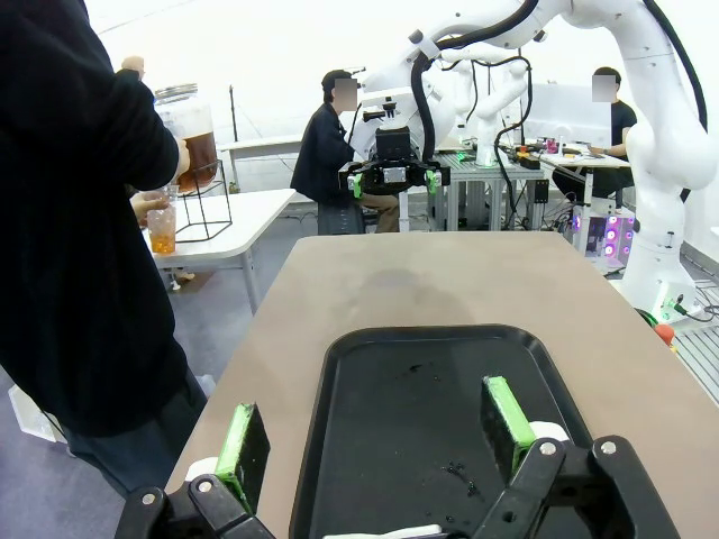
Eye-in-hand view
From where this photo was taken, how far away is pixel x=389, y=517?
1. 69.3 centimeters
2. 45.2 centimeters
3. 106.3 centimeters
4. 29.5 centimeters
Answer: 4
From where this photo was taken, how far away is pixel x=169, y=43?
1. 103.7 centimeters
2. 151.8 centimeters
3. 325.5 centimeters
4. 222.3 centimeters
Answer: 3
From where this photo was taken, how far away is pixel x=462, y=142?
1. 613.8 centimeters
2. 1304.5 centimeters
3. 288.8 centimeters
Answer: 3
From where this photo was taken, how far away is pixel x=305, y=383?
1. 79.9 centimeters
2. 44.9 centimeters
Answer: 2
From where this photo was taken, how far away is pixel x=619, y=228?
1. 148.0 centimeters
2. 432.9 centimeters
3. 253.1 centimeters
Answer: 3
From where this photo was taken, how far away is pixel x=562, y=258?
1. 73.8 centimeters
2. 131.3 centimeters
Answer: 1
